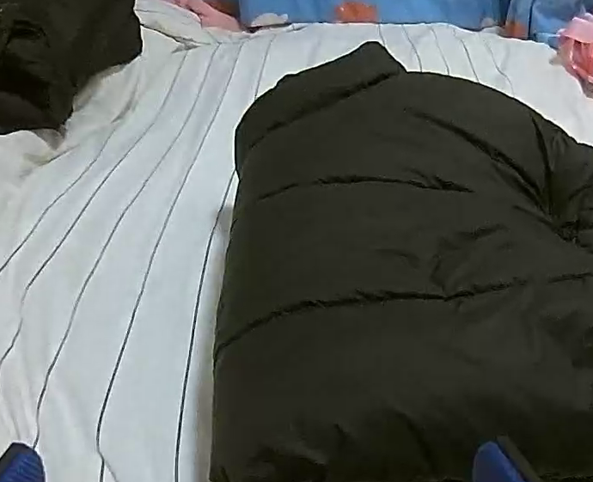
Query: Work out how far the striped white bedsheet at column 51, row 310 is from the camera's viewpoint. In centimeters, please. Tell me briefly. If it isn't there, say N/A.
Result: The camera is 41.3 cm from the striped white bedsheet at column 51, row 310.
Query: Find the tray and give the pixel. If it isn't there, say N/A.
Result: N/A
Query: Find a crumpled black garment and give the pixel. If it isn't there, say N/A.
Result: column 39, row 35
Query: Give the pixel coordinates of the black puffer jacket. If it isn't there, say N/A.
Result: column 421, row 276
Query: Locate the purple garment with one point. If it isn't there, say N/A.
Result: N/A
